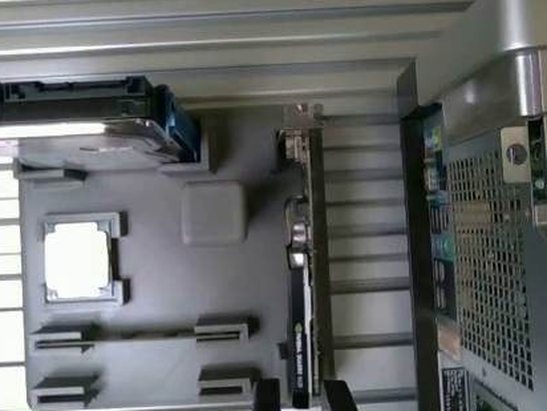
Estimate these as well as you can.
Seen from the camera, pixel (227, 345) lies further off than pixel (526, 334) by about 13 cm.
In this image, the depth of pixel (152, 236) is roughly 37 cm.
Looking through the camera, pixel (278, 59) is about 38 cm away.
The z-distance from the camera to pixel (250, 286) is 37 cm.
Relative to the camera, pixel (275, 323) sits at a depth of 37 cm.
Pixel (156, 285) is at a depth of 37 cm.
